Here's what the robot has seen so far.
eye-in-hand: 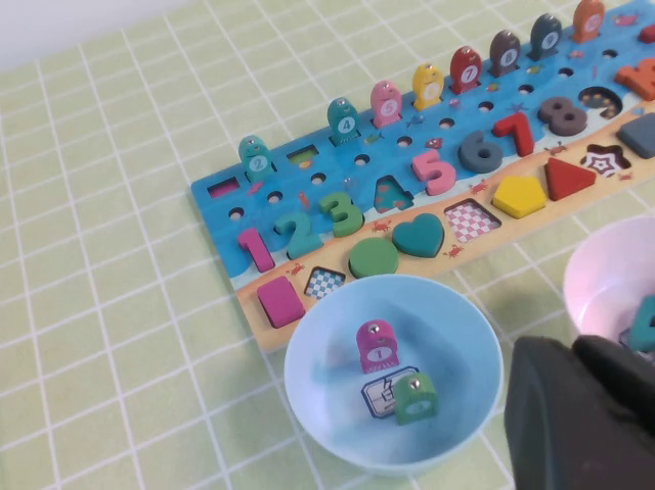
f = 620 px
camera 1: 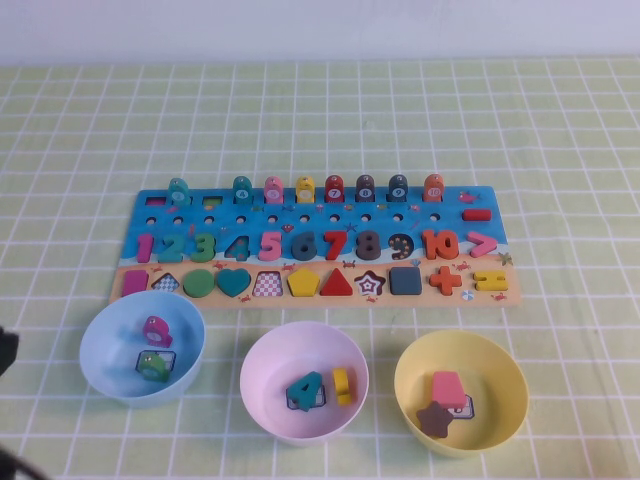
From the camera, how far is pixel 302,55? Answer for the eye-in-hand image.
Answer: About 61 centimetres from the camera.
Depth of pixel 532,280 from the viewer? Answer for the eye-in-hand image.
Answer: About 41 centimetres.
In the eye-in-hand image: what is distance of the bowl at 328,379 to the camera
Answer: 39 centimetres.
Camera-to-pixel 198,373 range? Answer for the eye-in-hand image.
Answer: Around 41 centimetres.
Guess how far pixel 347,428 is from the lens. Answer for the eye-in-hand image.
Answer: Estimated at 37 centimetres.
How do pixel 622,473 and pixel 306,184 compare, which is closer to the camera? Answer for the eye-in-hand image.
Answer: Pixel 622,473.
